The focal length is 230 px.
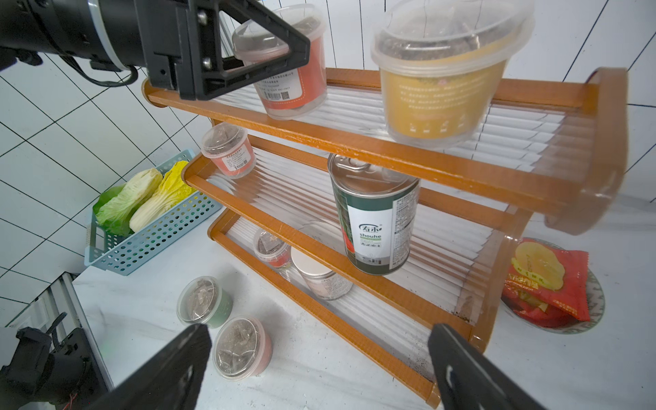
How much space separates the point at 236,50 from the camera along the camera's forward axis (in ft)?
0.601

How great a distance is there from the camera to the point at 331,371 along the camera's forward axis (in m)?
0.343

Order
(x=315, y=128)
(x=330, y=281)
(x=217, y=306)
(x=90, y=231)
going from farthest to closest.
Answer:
(x=90, y=231) → (x=217, y=306) → (x=330, y=281) → (x=315, y=128)

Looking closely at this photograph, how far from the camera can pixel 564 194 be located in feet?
0.371

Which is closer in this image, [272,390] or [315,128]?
[315,128]

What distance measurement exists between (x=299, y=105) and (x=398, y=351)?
34.1cm

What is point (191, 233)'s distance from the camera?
0.578 meters

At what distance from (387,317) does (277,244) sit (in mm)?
212

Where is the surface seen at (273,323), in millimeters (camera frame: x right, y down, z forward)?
(-80, 194, 405)

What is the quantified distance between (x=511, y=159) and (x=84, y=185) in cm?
82.9

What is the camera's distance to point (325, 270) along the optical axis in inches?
12.41

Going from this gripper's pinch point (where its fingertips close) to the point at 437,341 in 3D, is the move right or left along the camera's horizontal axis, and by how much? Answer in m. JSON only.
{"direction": "right", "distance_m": 0.046}

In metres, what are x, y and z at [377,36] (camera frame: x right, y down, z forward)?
(0.034, -0.092, 0.134)

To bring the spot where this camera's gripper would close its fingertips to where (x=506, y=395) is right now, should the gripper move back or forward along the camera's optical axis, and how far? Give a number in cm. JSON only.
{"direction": "back", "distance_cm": 3.6}

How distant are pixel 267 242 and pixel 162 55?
30.1cm

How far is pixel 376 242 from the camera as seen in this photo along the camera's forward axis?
0.207 metres

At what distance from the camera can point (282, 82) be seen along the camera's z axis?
7.45 inches

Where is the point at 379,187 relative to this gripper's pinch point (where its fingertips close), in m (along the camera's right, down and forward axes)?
(0.044, -0.063, 0.076)

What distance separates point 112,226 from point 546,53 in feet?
2.877

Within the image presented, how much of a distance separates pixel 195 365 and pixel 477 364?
0.096 m

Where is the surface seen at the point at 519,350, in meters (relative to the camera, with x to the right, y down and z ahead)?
(0.270, 0.182, 0.308)

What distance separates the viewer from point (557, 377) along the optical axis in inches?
11.23

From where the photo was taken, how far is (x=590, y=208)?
4.10 inches

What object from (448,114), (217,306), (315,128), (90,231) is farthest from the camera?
(90,231)

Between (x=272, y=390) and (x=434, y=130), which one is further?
(x=272, y=390)

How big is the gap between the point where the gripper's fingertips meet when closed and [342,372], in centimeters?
30.6

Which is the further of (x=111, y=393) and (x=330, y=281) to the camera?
(x=330, y=281)
